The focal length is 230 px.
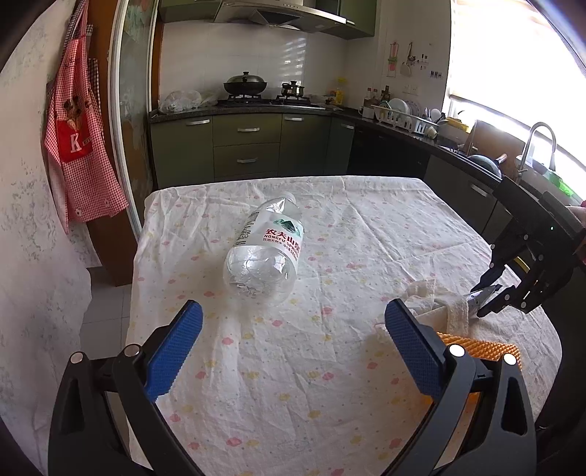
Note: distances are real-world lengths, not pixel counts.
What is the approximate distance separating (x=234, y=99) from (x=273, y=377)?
5.688ft

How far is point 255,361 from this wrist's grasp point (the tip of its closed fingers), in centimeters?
7.7

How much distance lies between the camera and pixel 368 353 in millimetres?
176

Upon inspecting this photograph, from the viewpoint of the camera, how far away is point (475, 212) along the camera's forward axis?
73.1 centimetres

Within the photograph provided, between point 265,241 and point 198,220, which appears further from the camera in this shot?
point 198,220

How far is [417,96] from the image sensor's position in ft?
4.163

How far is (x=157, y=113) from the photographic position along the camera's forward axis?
1135 mm

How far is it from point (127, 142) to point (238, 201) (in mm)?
811

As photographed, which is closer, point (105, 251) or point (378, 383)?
point (378, 383)

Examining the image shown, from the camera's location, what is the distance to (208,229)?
11.73 inches

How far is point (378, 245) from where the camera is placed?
30.6 cm

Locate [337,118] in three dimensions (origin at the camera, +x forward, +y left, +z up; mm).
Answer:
(1438, -338, 896)

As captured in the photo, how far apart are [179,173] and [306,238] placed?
4.343 feet

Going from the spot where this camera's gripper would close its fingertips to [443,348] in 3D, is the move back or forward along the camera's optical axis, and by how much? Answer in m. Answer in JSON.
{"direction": "back", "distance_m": 0.065}

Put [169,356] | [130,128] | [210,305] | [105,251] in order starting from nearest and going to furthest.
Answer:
[169,356]
[210,305]
[130,128]
[105,251]

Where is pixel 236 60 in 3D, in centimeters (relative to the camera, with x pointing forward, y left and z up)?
(137.2, 44.6, 149.4)

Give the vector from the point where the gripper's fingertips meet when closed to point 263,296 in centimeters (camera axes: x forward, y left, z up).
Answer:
(8.5, 2.6, -1.8)

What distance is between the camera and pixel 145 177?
3.430 feet

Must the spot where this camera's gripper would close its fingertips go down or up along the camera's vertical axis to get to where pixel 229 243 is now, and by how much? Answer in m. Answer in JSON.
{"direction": "up", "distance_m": 0.033}

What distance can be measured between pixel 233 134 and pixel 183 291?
1.357 meters

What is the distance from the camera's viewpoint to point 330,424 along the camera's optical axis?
0.124m

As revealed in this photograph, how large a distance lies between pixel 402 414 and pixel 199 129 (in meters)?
1.514

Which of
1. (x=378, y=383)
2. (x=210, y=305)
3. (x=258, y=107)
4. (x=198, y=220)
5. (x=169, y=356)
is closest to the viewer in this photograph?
(x=169, y=356)

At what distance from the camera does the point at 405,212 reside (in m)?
0.401

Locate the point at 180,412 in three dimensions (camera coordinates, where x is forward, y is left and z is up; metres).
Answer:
(0.117, 0.082, -0.127)

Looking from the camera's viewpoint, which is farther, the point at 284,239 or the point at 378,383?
the point at 284,239

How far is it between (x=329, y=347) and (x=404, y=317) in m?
0.110
